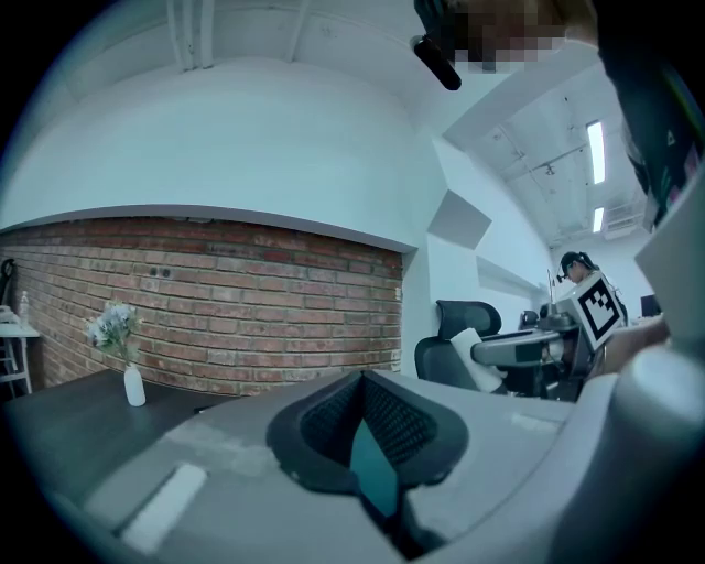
### What's the straight distance from pixel column 472, row 215 over to pixel column 301, row 328, in inches?
About 37.0 in.

### How much distance separates the camera from pixel column 476, row 250, in inches?
I'd say 34.7 in.

### What distance separates pixel column 301, row 328 from the camera, in inches?
It's 24.4 in away.

### Depth reading at pixel column 362, row 324, in inches?
It's roughly 28.4 in from the lens.

